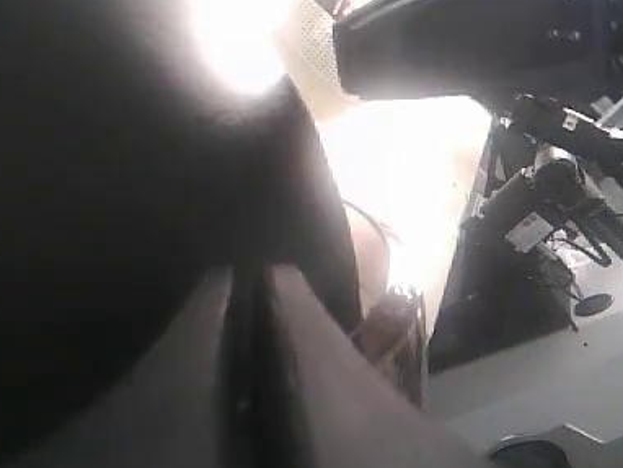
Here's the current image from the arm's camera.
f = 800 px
Depth reading at the surface at (x=524, y=189)? Approximately 118.3 centimetres.
Which has the lower depth value, the surface at (x=227, y=325) or the surface at (x=322, y=4)? The closer one is the surface at (x=227, y=325).
What's the spatial distance between the surface at (x=517, y=178) and the surface at (x=227, y=325)? Roughly 114.1 centimetres in a straight line.
How far does the surface at (x=322, y=4) sit from the surface at (x=524, y=189)? I'd say 44.0 centimetres.
Which is nearer in depth, the surface at (x=612, y=377) or the surface at (x=282, y=424)? Closer: the surface at (x=282, y=424)
please estimate depth for the surface at (x=517, y=178) 119.2 centimetres from the camera.
For this image, determine the depth of the surface at (x=465, y=429). 137.8 centimetres.
